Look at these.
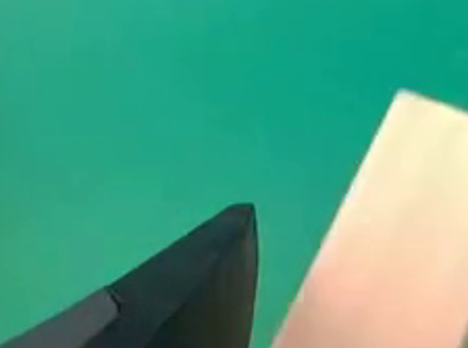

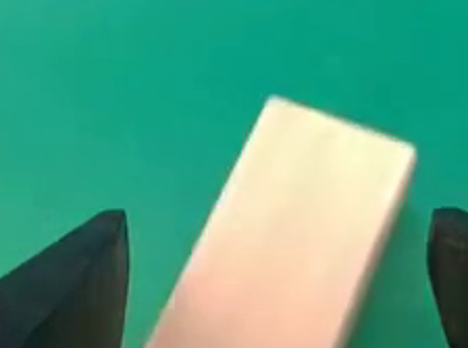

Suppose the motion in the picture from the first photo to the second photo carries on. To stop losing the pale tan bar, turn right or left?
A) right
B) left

B

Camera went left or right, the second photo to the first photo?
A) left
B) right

A

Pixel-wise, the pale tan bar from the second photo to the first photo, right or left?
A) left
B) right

B

